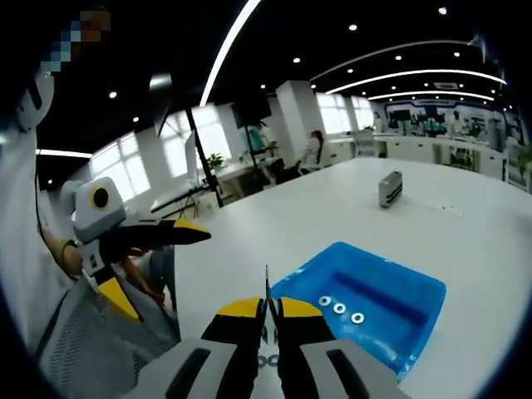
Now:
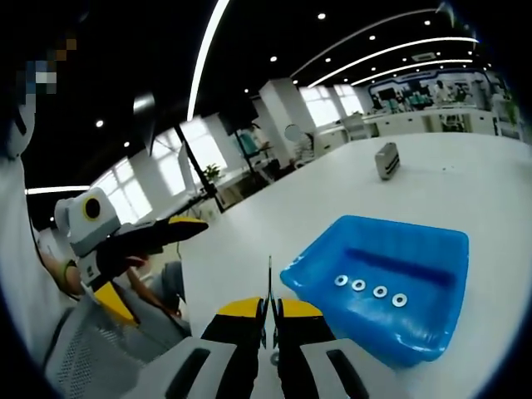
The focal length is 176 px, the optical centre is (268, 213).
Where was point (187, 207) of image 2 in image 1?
[187, 195]
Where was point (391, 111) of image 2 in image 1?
[402, 133]
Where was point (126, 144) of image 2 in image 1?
[135, 119]
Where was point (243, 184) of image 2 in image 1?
[245, 178]
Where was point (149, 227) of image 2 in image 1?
[153, 225]
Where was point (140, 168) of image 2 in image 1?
[145, 145]
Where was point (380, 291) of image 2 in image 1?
[357, 317]
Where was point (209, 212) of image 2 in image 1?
[207, 205]
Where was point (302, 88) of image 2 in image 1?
[319, 94]
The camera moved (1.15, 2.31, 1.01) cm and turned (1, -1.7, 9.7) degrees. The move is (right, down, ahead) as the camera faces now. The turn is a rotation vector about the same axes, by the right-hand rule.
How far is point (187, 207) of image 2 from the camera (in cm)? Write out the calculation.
Same point in image 1: (187, 195)
Lens distortion: too large to triangulate
Depth by eye ~ 68.6 cm
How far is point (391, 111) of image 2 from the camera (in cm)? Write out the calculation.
Same point in image 1: (402, 133)
Lens distortion: too large to triangulate
Depth by eye ~ 345.3 cm
